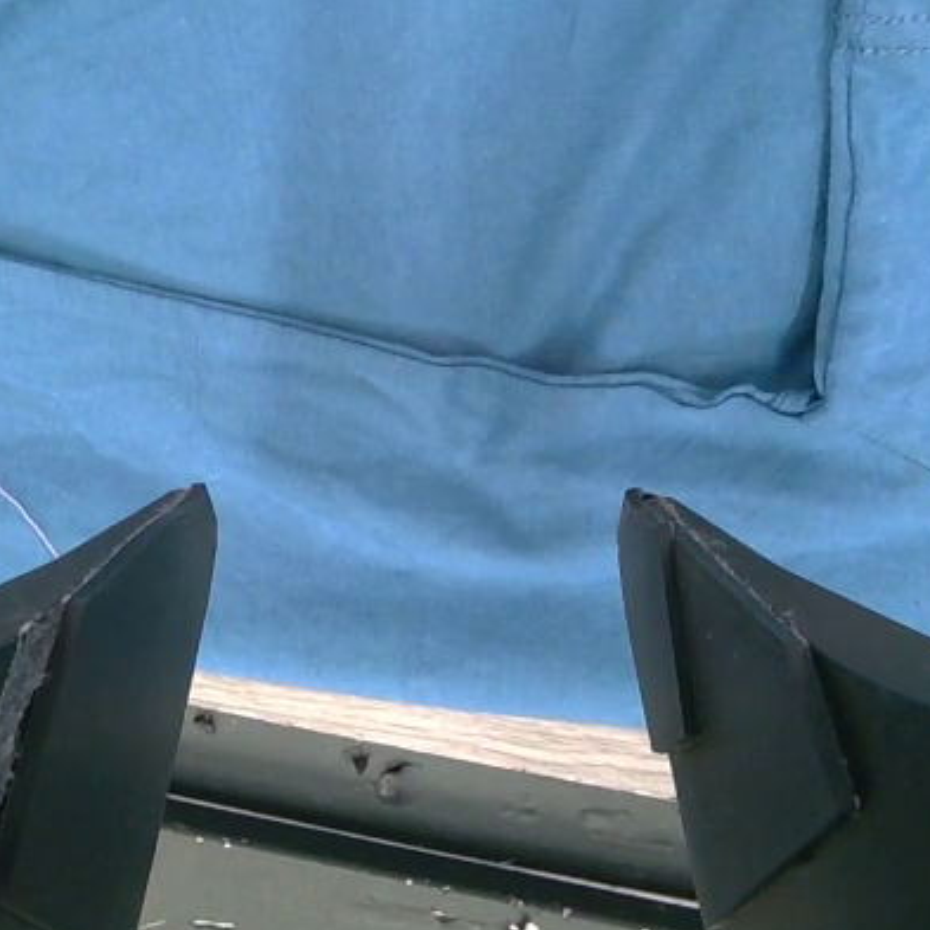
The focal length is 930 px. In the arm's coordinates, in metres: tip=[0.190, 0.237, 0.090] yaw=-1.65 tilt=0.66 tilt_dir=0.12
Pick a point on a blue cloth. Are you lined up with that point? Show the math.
Blue cloth: at (427, 197)
Where the gripper would land if it went straight down: (469, 416)
Gap right in the picture: about -0.010 m
Gap up in the picture: about 0.050 m
Picture right, in the arm's axes = (cos(yaw), sin(yaw)) = (cos(-1.65), sin(-1.65)) = (-0.079, -0.997)
Picture up, in the arm's axes = (-sin(yaw), cos(yaw)) = (0.997, -0.079)
Move = gap right * picture right + gap up * picture up = -0.010 * (-0.079, -0.997) + 0.050 * (0.997, -0.079) = (0.051, 0.006) m
Goal = tip + move = (0.190, 0.237) + (0.051, 0.006) = (0.241, 0.243) m
Distance to move = sqrt(0.051^2 + 0.006^2) = 0.051 m
Lined up (within 0.02 m)? 0.051 >= 0.02, so no
